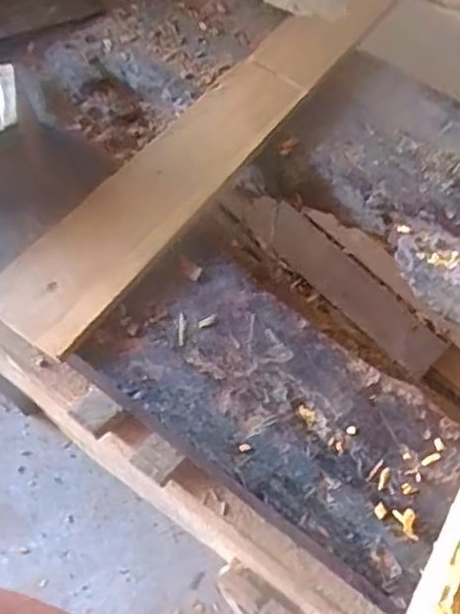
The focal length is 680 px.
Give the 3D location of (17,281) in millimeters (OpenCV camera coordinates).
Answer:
(-163, -19, 534)

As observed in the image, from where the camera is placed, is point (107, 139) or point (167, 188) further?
point (107, 139)

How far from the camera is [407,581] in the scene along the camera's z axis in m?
0.421

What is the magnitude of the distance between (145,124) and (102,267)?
0.192m

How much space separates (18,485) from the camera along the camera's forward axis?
1.170 metres

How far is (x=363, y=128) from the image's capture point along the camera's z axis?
0.601 meters

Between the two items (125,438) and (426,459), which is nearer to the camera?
(426,459)

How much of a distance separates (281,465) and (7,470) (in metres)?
0.865

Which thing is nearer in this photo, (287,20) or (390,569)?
(390,569)

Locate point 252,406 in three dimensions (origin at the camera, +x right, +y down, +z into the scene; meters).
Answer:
(0.016, 0.072, 0.486)

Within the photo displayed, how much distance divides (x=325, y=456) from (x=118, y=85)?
0.416 meters

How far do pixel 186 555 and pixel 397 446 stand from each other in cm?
71.5

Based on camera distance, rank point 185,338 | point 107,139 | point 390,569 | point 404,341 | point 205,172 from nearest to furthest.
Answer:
point 390,569 < point 185,338 < point 205,172 < point 107,139 < point 404,341

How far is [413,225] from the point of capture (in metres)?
0.570

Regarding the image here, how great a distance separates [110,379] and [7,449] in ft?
2.647

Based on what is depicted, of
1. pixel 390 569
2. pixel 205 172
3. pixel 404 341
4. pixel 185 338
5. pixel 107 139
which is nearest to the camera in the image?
pixel 390 569

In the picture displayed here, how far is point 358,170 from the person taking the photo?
0.590 meters

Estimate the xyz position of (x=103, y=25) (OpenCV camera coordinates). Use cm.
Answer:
(-12.2, -27.2, 68.6)

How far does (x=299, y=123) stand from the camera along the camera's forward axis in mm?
604

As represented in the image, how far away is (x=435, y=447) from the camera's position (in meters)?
0.463

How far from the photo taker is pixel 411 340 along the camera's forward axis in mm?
971

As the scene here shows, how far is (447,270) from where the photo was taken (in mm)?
544

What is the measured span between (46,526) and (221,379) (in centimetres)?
77.6
